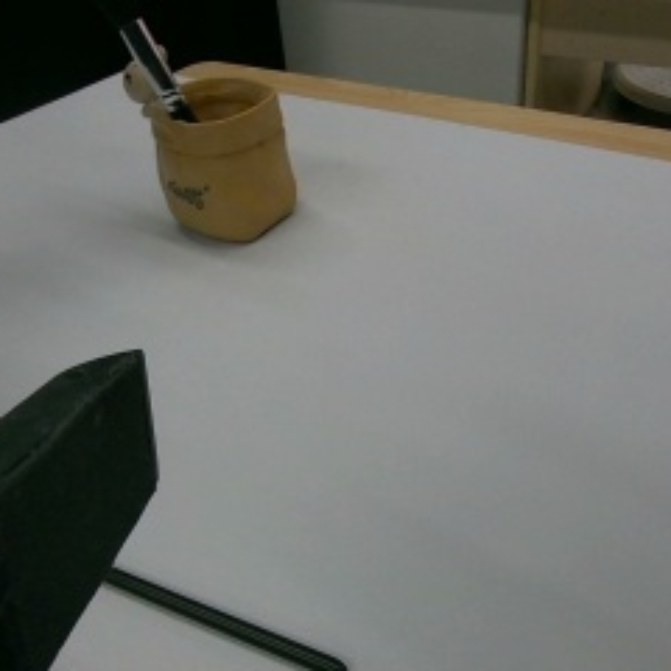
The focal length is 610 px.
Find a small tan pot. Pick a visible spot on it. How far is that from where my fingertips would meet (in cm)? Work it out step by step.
Where the fingertips would meet: at (421, 370), depth: about 11.2 cm
Small tan pot: at (225, 169), depth: about 33.8 cm
Ahead = object depth - fingertip depth = 33.8 - 11.2 = 22.6 cm
Right of the fingertips: about -9.1 cm
Down from the fingertips: about -9.9 cm
Total distance = sqrt(ahead^2 + right^2 + down^2) = sqrt(22.6^2 + (-9.1)^2 + (-9.9)^2) = 26.3 cm
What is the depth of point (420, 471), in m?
0.24
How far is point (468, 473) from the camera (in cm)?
23.3
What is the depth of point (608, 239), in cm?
34.2
